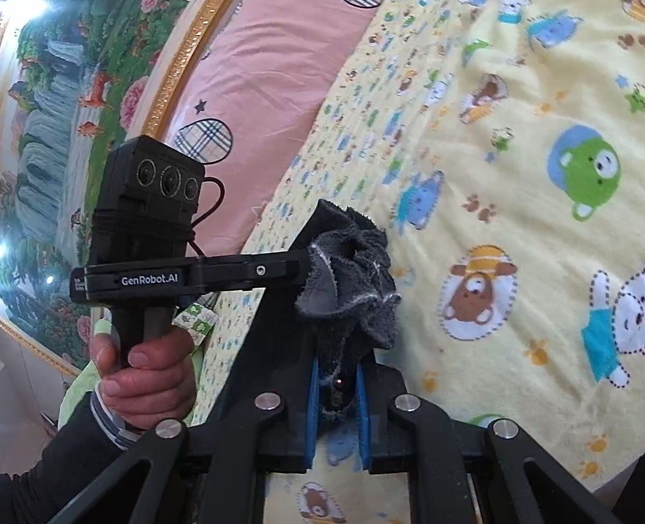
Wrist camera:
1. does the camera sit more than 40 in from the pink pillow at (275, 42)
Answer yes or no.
No
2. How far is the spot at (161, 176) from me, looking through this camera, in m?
0.197 m
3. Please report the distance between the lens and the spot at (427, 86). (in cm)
21.4 cm
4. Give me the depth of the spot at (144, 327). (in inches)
7.6 in
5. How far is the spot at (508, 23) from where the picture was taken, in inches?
4.6 in
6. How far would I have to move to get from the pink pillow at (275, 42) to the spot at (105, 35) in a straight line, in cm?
69.7 cm
